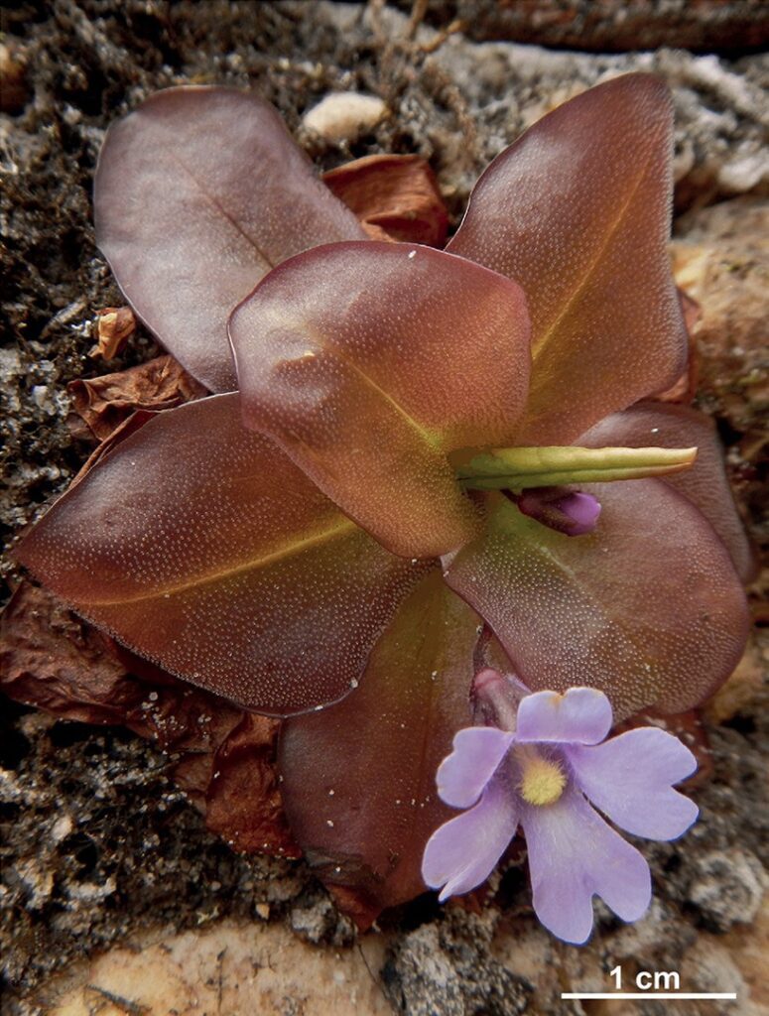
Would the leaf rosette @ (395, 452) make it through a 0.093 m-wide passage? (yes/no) Yes.
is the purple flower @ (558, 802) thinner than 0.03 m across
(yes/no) Yes.
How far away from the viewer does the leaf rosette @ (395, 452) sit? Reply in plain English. Depth: 0.075 m.
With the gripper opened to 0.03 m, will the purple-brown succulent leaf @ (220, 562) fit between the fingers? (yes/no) Yes.
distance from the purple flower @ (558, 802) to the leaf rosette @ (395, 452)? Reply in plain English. Just about 0.022 m.
